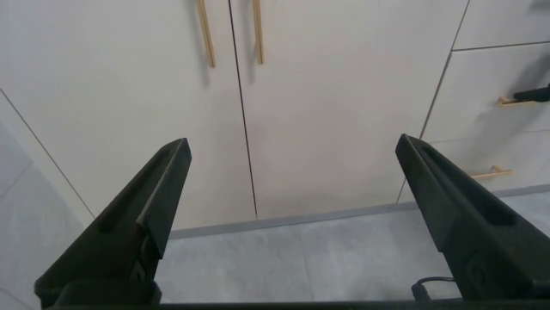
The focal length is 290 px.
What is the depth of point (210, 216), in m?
0.731
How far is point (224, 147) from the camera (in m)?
0.595
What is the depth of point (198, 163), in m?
0.611
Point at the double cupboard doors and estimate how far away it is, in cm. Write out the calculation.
Position in the image: (232, 103)
Edge pixels: (20, 114), (426, 114)
Span in pixels = 426 - 20 = 406 px
Real span ~ 77.2 cm
Depth = focal length * real span / span in pixels = 290 * 77.2 / 406 = 55.1 cm
